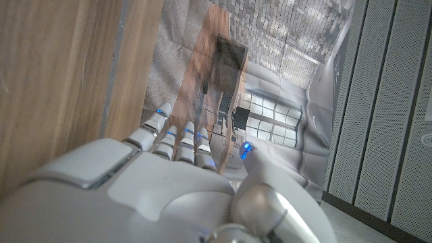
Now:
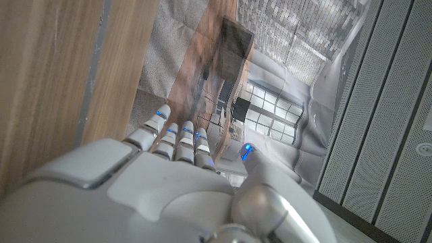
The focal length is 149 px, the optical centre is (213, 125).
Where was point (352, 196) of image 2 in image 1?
[363, 194]
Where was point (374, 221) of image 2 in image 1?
[389, 219]
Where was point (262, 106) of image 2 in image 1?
[261, 113]
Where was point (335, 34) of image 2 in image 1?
[324, 39]
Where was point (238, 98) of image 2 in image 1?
[238, 107]
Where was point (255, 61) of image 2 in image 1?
[250, 72]
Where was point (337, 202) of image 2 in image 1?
[349, 202]
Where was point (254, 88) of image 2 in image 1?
[252, 96]
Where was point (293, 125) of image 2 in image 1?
[293, 128]
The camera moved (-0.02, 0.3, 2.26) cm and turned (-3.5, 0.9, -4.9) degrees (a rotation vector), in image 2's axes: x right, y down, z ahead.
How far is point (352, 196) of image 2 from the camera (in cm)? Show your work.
Match in image 1: (363, 194)
Lens distortion: small, but non-square pixels can throw off triangulation
Depth ≈ 113.8 cm
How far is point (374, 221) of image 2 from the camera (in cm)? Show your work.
Match in image 1: (389, 219)
Lens distortion: small, but non-square pixels can throw off triangulation
Depth ≈ 100.6 cm
